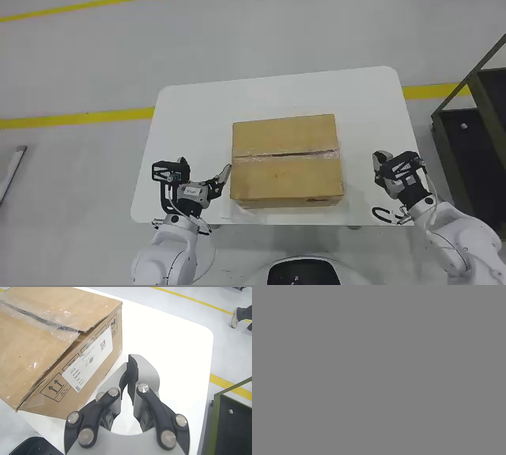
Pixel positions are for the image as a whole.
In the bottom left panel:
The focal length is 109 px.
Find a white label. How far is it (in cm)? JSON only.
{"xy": [88, 358], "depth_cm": 19.9}
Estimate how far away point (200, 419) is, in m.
0.263
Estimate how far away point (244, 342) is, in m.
1.404
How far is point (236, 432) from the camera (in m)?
0.678
